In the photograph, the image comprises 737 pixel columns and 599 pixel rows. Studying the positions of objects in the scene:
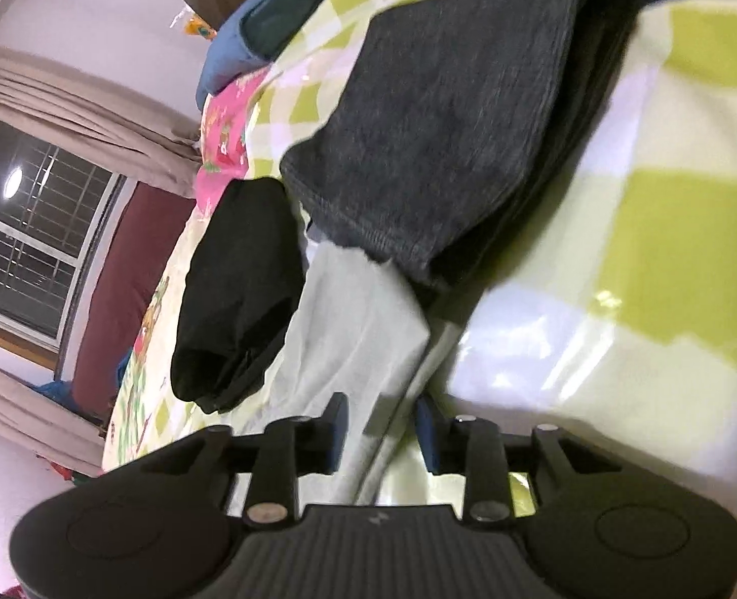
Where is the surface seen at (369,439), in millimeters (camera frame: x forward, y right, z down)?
(137, 0, 53)

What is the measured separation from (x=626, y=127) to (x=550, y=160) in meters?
0.036

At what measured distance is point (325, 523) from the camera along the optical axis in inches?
2.01

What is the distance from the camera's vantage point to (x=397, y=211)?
16.1 centimetres

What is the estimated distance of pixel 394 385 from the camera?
0.143 m

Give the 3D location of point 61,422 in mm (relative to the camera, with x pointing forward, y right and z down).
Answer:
(1757, -2019, 781)

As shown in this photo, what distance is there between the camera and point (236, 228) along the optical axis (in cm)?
36.7

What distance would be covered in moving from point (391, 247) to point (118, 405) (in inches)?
53.63

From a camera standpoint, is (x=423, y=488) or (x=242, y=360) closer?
(x=423, y=488)

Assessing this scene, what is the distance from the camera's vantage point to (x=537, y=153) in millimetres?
126

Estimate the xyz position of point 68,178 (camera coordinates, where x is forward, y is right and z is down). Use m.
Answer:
(1.714, -1.874, -0.769)

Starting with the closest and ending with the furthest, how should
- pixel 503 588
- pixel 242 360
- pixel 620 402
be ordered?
pixel 503 588
pixel 620 402
pixel 242 360

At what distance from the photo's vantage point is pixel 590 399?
0.106 m

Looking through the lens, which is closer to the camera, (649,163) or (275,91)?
(649,163)

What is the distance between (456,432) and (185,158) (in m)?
2.122

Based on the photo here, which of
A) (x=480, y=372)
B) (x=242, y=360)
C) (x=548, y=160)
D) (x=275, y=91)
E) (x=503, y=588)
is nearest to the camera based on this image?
(x=503, y=588)

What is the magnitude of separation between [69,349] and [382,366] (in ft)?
8.615

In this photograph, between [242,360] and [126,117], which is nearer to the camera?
[242,360]

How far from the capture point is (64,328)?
6.179 ft

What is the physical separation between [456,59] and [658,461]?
8.05 inches

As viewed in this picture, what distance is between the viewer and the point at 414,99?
18.8 cm

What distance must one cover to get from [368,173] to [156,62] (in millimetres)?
2267

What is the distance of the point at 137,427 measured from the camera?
682 mm
